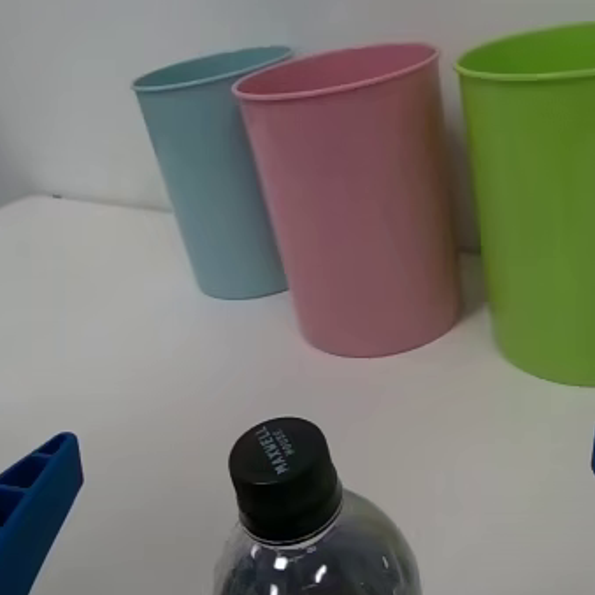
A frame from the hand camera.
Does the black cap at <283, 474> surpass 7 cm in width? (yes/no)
no

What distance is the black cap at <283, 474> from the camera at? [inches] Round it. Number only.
8

